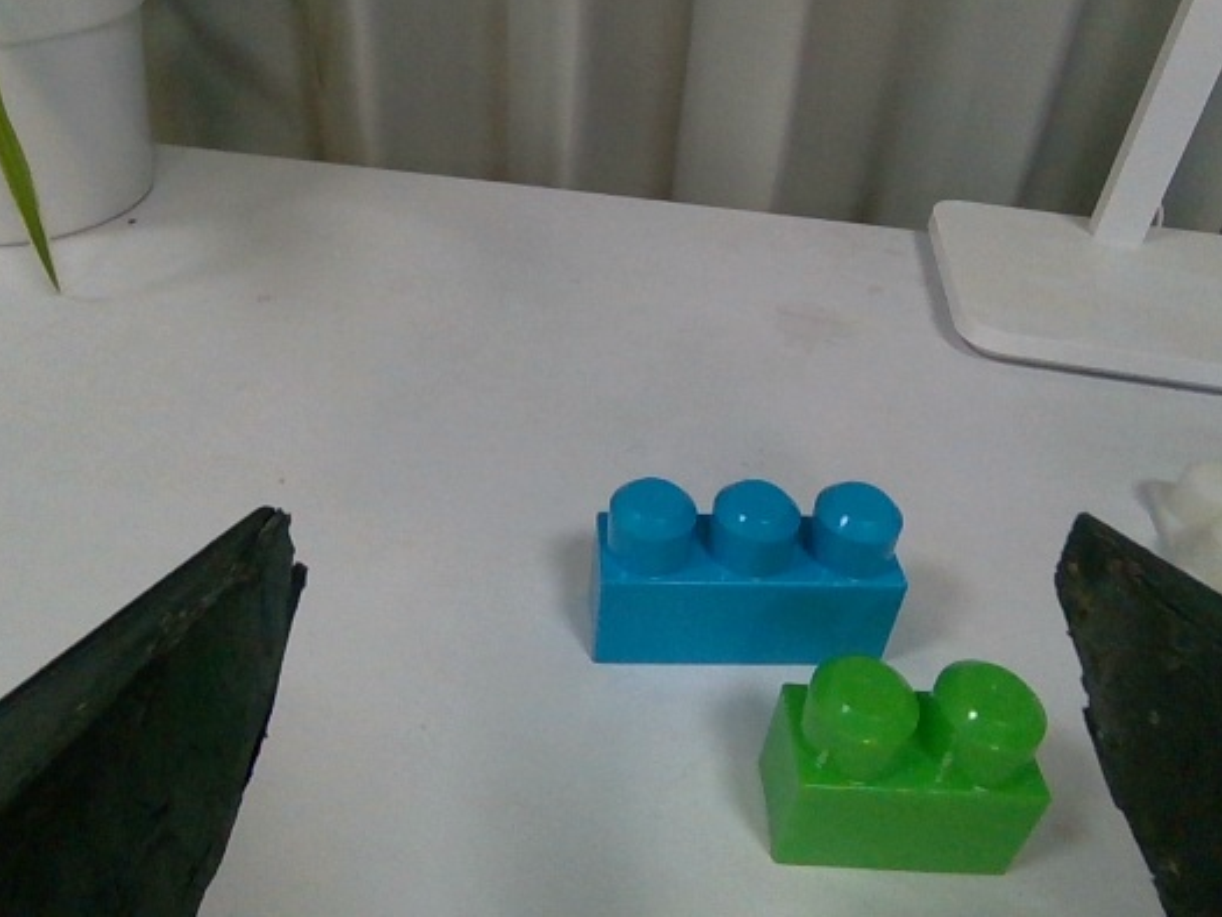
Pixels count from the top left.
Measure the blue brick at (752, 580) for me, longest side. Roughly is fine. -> About 10 cm.
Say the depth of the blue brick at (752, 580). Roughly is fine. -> About 28 cm.
